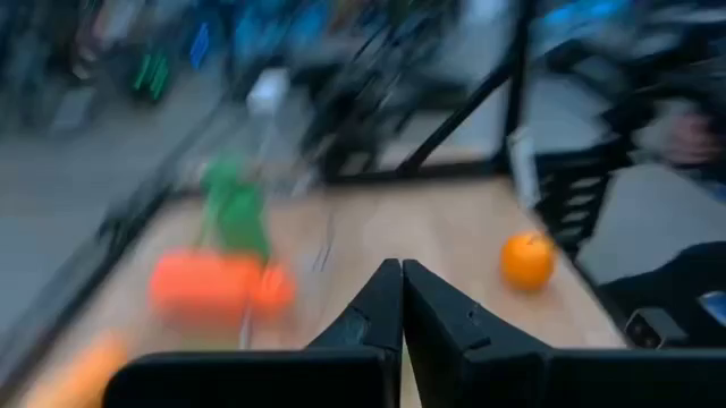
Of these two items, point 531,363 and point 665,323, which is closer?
point 531,363

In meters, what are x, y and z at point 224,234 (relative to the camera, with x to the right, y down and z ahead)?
(-0.196, 0.036, 0.505)

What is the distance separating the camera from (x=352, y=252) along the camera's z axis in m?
0.600

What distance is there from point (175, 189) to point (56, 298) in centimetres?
29.9

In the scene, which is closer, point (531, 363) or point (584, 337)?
point (531, 363)

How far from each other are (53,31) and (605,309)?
485.1cm

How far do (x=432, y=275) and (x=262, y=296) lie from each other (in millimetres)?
409

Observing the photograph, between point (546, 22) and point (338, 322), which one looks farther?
point (546, 22)

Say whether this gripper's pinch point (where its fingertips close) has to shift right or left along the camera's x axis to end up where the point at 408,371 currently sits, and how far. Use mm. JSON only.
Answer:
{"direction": "right", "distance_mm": 39}

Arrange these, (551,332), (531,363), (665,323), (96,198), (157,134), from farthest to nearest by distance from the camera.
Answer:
(157,134) → (96,198) → (551,332) → (665,323) → (531,363)

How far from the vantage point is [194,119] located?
3.618 meters

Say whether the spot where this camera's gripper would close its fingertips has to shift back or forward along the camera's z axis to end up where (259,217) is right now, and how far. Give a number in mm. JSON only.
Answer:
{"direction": "forward", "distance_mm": 397}

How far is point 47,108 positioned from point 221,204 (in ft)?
14.942

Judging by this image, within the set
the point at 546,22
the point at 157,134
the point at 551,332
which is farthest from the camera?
the point at 157,134

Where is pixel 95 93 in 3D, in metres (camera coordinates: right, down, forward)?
(-2.820, -1.197, 3.791)

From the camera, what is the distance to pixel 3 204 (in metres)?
2.500

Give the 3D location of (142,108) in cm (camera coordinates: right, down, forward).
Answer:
(-247.1, -110.4, 402.3)

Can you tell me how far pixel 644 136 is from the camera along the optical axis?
0.714 meters

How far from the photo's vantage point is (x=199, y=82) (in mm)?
4752

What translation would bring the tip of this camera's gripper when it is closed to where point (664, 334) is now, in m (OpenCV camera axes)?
(0.304, 0.115, 0.273)

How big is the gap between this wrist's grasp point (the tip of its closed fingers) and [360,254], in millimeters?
487

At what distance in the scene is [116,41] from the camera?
12.531 ft

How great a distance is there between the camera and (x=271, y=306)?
47.6cm

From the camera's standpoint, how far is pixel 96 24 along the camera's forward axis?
3674 mm

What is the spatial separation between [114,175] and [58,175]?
48.4 centimetres

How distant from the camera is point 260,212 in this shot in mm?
507

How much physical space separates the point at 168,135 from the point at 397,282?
12.397ft
